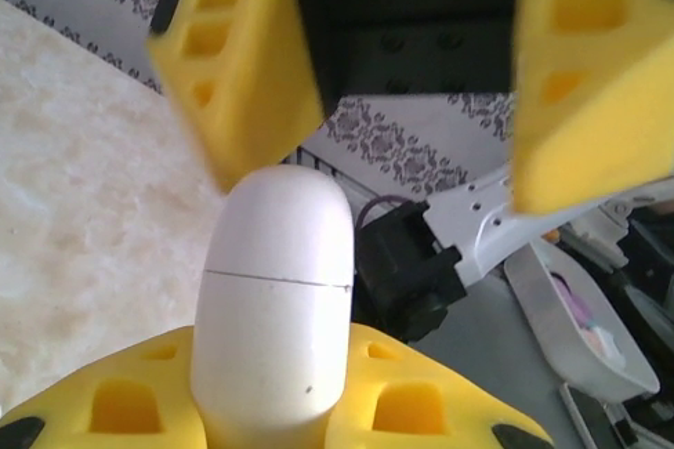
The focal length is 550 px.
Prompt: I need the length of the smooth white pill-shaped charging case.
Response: Maybe 1.4 inches.

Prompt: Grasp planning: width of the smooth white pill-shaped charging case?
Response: About 0.8 inches.

